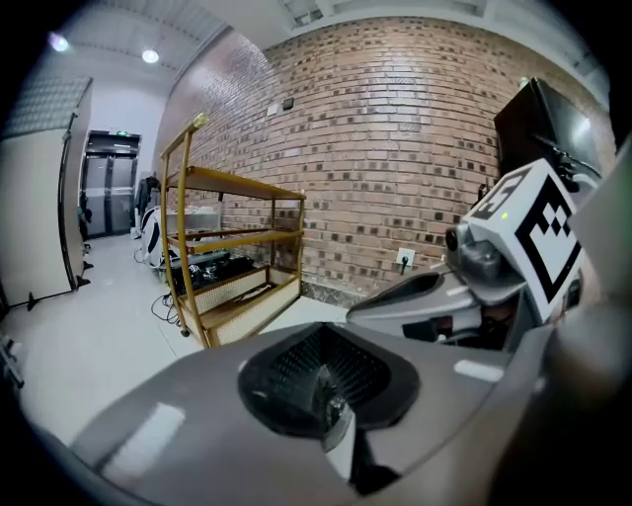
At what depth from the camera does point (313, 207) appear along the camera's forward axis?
0.913 metres

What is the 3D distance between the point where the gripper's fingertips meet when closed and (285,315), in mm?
788

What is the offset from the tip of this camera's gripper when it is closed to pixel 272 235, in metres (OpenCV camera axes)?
(-0.218, -0.118, 0.531)

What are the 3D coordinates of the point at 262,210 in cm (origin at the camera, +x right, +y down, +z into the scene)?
(-44.0, -31.0, 108.3)

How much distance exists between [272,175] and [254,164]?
235 millimetres

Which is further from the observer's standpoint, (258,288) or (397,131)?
(258,288)

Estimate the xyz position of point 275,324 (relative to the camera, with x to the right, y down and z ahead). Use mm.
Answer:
(-232, 389, 716)

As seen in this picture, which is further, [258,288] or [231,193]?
[258,288]

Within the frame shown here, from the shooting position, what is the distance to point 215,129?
1209 millimetres

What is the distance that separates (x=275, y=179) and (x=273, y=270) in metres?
0.658

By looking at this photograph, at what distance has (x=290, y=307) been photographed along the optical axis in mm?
885

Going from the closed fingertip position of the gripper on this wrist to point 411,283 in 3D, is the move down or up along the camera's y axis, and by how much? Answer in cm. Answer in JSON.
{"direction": "up", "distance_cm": 2.0}

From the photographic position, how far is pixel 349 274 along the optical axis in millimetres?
893

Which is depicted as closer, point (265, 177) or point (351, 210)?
point (351, 210)

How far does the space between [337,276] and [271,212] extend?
2.146 feet

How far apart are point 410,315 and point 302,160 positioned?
1.033 meters

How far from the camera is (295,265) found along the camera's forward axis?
3.392 ft

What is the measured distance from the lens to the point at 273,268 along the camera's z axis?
1.046 meters

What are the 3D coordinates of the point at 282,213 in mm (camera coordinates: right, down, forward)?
(-256, -255, 1012)

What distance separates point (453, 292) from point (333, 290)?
2.893 ft

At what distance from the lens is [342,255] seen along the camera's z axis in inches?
35.13

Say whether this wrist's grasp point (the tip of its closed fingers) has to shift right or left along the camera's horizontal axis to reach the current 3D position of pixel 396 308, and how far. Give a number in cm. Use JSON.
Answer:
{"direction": "right", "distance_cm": 4.7}

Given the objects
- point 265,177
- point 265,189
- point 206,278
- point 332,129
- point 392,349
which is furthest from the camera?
point 265,177

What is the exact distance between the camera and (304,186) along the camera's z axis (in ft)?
2.991

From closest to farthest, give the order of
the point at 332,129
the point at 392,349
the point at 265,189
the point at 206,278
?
the point at 392,349 < the point at 265,189 < the point at 332,129 < the point at 206,278

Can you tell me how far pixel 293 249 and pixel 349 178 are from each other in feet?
1.896

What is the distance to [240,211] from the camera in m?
1.183
